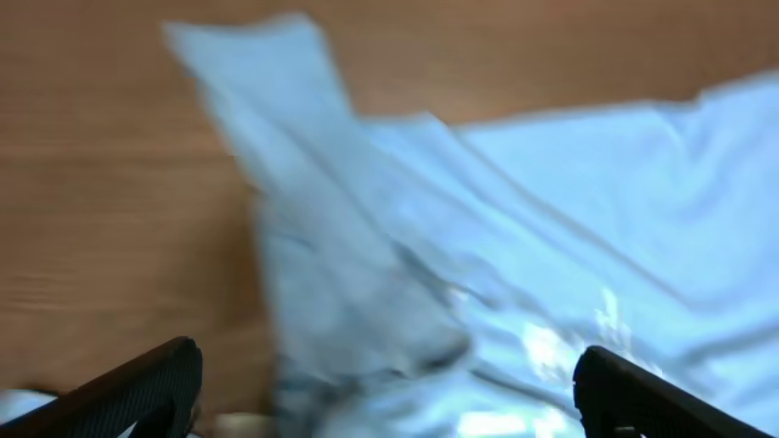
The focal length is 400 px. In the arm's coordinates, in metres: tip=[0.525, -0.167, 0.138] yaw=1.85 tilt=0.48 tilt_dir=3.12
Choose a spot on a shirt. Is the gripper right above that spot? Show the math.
Shirt: at (365, 280)
Spot straight below the gripper: (352, 276)
Offset right in the image ≈ 0.008 m
Offset up in the image ≈ -0.002 m
Image right, in the arm's axes = (cos(yaw), sin(yaw)) = (cos(1.85), sin(1.85)) = (-0.276, 0.961)
Image up, in the arm's axes = (-sin(yaw), cos(yaw)) = (-0.961, -0.276)
Move = offset right * image right + offset up * image up = 0.008 * (-0.276, 0.961) + (-0.002) * (-0.961, -0.276) = (0.000, 0.008) m
Goal = tip + move = (0.525, -0.167) + (0.000, 0.008) = (0.525, -0.159) m
Distance to move = sqrt(0.000^2 + 0.008^2) = 0.008 m
Lined up (within 0.02 m)? 0.008 < 0.02, so yes
